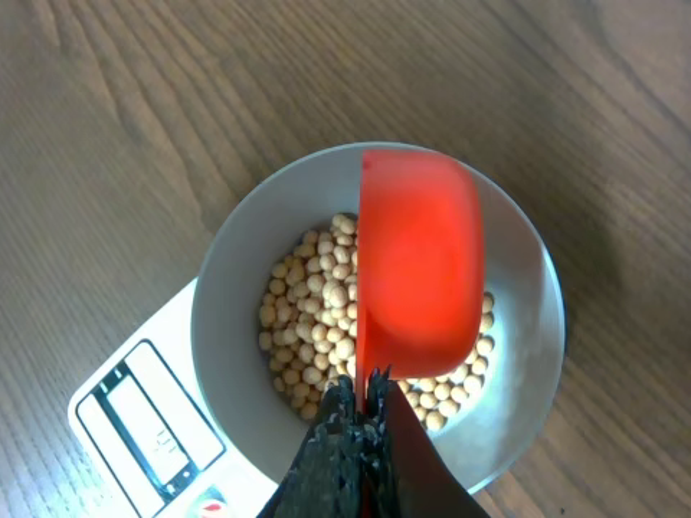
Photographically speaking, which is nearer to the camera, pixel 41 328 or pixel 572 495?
pixel 572 495

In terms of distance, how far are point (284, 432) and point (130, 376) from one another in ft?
0.325

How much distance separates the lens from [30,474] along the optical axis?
244 mm

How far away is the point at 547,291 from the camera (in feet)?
0.474

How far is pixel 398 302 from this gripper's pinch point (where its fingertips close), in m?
0.028

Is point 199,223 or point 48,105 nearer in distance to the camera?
point 199,223

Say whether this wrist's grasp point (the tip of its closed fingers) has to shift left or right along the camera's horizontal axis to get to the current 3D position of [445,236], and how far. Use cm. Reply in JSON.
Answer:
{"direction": "right", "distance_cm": 2.2}

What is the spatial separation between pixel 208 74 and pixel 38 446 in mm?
227

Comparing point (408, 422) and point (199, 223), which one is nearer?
point (408, 422)

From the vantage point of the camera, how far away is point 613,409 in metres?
0.207

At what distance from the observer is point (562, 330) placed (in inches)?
5.40

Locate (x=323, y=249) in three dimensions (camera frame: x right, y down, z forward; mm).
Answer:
(-9, -4, 187)

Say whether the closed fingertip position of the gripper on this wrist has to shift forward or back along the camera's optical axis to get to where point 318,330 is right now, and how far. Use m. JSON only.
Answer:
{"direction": "forward", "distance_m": 0.083}

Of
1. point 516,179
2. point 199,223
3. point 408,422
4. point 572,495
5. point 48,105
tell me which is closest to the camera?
point 408,422

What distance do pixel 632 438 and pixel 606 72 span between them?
181mm

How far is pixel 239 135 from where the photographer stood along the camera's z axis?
0.266 metres

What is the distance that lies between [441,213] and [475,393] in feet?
0.311

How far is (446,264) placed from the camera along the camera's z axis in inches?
4.20

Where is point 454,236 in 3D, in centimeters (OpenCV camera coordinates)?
(2.5, -0.5, 10.8)

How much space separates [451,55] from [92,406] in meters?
0.261

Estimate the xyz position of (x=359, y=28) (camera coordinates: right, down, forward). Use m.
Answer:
(0.008, -0.134, 0.269)

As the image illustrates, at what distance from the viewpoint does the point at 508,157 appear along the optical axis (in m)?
0.239

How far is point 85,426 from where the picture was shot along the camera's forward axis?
229mm

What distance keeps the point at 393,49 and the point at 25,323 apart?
10.20 inches

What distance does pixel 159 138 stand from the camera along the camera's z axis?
0.900 ft

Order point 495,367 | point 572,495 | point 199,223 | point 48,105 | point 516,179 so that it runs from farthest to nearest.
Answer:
point 48,105 > point 199,223 > point 516,179 > point 572,495 > point 495,367

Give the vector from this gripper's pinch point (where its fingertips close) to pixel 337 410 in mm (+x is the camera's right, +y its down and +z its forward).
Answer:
(-2, -6, -7)
